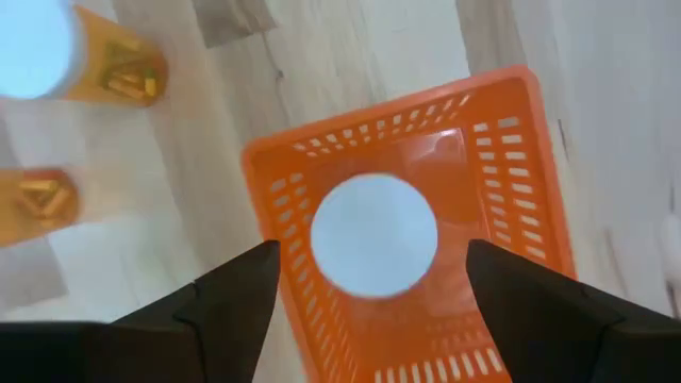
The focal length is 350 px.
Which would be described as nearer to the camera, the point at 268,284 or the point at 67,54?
the point at 268,284

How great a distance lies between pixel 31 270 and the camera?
0.699 ft

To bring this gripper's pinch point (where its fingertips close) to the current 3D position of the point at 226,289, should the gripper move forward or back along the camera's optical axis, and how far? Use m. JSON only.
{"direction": "back", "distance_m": 0.038}

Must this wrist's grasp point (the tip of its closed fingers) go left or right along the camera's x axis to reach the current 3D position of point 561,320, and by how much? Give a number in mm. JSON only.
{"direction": "right", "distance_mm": 32}

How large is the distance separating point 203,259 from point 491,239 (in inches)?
6.39

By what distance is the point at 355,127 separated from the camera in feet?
0.443

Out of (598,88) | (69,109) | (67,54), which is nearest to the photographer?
(67,54)

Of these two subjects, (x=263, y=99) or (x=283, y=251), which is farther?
(x=263, y=99)

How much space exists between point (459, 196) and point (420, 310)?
0.222 feet

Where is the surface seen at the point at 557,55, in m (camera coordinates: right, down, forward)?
(0.108, -0.069, 0.171)

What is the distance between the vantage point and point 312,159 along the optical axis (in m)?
0.180

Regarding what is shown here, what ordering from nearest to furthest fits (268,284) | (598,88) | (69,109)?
(268,284) < (598,88) < (69,109)

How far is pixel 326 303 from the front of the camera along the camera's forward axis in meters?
0.172

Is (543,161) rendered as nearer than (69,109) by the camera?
Yes

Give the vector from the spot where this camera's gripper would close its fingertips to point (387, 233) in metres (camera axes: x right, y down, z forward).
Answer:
(0.005, -0.005, 0.009)

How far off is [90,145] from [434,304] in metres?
0.217

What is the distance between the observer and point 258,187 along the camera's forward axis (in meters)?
0.135

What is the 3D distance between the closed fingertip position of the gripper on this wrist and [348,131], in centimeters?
5.3

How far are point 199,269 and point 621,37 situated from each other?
0.839 ft

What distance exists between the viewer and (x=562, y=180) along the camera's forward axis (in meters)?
0.180

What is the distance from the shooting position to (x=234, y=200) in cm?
19.6

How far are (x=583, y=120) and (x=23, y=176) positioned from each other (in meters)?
0.301

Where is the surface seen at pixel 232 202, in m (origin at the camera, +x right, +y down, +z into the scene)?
(-0.062, 0.005, 0.196)

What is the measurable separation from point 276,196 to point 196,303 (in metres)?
0.083

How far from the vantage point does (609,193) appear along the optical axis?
0.586ft

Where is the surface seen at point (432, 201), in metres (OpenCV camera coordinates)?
(0.049, 0.004, 0.184)

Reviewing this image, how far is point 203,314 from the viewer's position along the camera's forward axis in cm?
6.1
